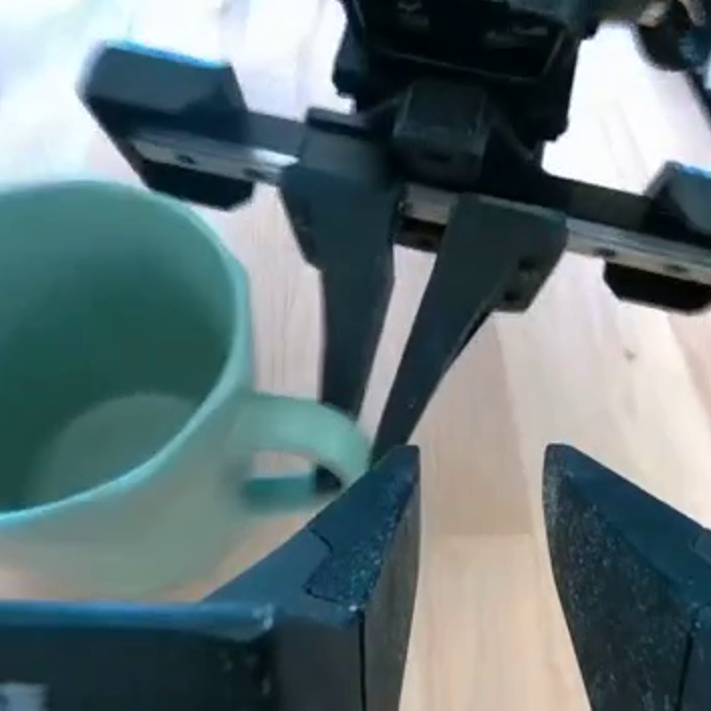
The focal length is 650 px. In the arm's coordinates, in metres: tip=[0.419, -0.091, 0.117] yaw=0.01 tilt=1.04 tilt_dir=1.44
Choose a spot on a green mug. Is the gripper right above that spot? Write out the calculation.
Green mug: at (31, 409)
Where the gripper would land: (358, 661)
Gap right in the image ≈ -0.106 m
Gap up in the image ≈ 0.050 m
Image right, in the arm's axes = (cos(yaw), sin(yaw)) = (cos(0.01), sin(0.01)) = (1.000, 0.010)
Image up, in the arm's axes = (-sin(yaw), cos(yaw)) = (-0.010, 1.000)
Move = gap right · image right + gap up · image up = -0.106 · (1.000, 0.010) + 0.050 · (-0.010, 1.000) = (-0.106, 0.049) m
Goal = tip + move = (0.419, -0.091) + (-0.106, 0.049) = (0.313, -0.042) m
Distance to move = √((-0.106)² + 0.049²) = 0.117 m
Lined up (within 0.02 m)? 0.117 ≥ 0.02, so no
